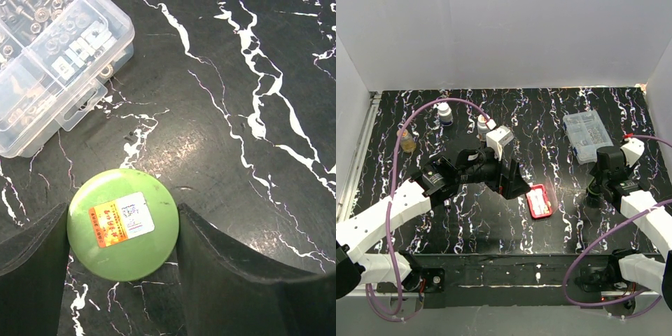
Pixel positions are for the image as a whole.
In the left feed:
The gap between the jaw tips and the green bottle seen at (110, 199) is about 0.7 inches.
